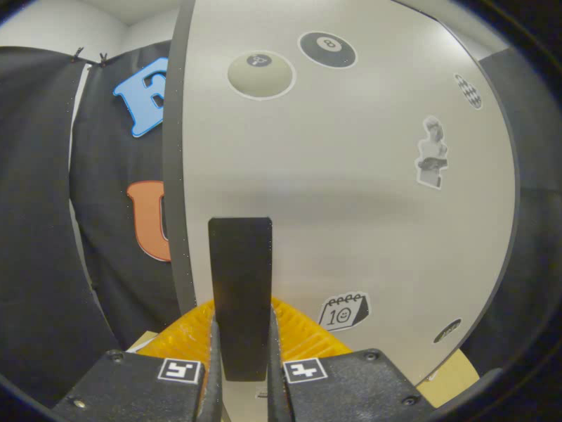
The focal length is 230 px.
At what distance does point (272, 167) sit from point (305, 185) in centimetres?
2.5

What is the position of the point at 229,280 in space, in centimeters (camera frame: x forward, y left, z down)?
(11.1, 2.6, 4.1)

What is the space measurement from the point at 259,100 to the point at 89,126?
0.932 meters

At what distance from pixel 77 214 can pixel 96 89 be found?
64.7cm

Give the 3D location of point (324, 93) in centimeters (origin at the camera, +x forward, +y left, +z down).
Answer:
(14.1, -3.4, -9.4)

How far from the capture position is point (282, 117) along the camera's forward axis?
0.464 ft

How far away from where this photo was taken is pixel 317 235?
0.152 meters

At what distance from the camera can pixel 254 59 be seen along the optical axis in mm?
135

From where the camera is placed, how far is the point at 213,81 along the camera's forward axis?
0.135 metres

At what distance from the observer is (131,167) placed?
65.8cm

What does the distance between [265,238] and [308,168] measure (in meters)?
0.063

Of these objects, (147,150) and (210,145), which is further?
(147,150)

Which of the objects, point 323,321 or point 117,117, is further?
point 117,117

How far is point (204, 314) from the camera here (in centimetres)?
11.4

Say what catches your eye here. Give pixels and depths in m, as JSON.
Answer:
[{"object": "white shoe cabinet door", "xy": [345, 200], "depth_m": 0.151}, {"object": "black upright handle", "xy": [241, 285], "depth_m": 0.112}]

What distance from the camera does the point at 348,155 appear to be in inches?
5.80

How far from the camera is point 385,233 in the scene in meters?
0.156
